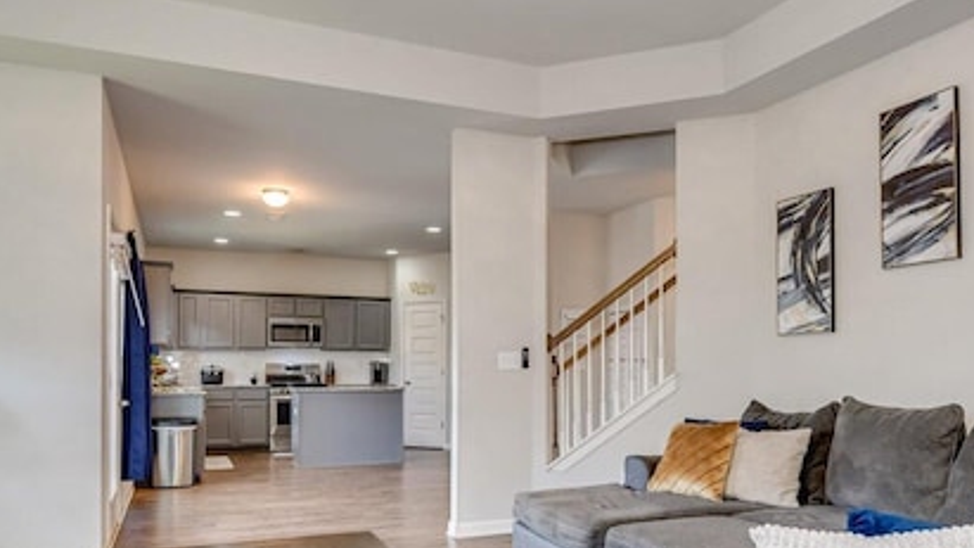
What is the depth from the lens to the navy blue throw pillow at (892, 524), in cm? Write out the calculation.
Opposite edges: (848, 511), (939, 528)
Actual span across the view ≈ 16.2 cm
Span in the image = √((939 − 848)² + (528 − 511)²) = 93 px
Focal length ≈ 780 px
Distance from the camera = focal length × actual span / span in the image = 780 × 16.2 / 93 = 135.9 cm
